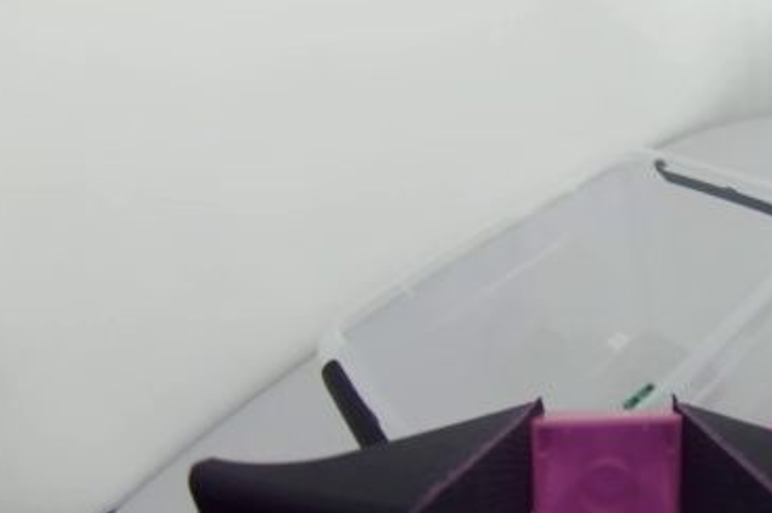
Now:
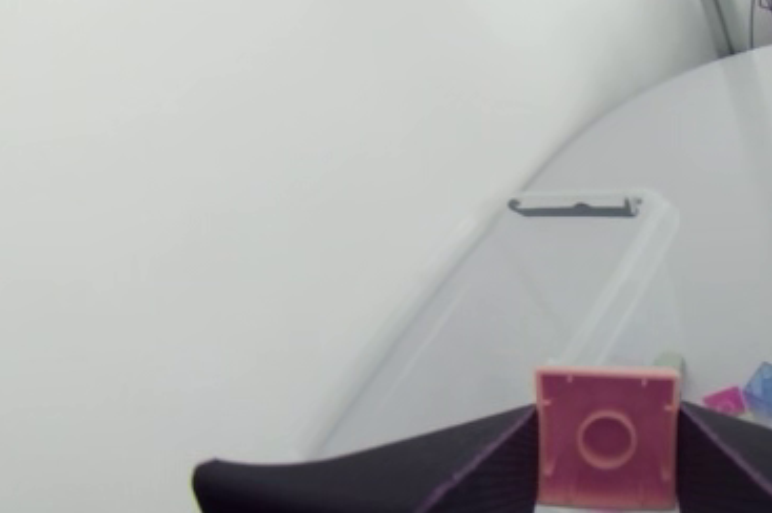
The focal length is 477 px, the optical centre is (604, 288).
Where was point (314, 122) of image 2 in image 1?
[459, 15]
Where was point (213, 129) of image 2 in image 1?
out of view
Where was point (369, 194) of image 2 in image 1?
[483, 106]
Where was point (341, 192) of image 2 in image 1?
[458, 93]
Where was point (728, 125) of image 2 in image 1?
out of view
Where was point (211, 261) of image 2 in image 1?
[302, 106]
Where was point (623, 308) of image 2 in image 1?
out of view
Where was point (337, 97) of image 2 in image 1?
[490, 1]
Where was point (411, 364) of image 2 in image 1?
[501, 282]
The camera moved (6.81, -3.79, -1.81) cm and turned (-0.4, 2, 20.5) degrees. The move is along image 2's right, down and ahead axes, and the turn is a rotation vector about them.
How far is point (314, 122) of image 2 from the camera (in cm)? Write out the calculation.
In image 1: (459, 15)
Lens distortion: too large to triangulate
Depth by eye ≈ 48.8 cm
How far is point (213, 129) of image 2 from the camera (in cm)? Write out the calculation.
In image 1: out of view, so can't triangulate
Depth by eye ≈ 37.9 cm
